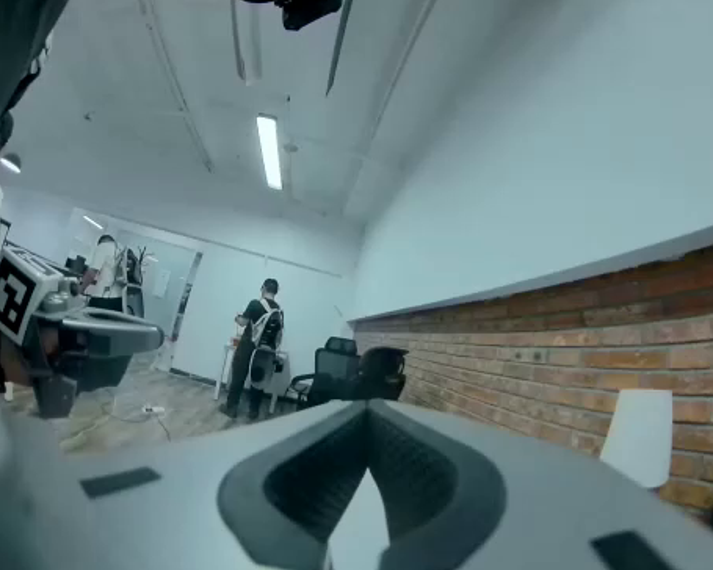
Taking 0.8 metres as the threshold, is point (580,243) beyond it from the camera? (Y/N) N
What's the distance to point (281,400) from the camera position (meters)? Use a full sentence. The picture puts point (281,400) at a depth of 3.03 metres.
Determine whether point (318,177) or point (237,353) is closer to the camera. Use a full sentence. Of the two, point (318,177) and point (237,353), the one nearest the camera is point (237,353).
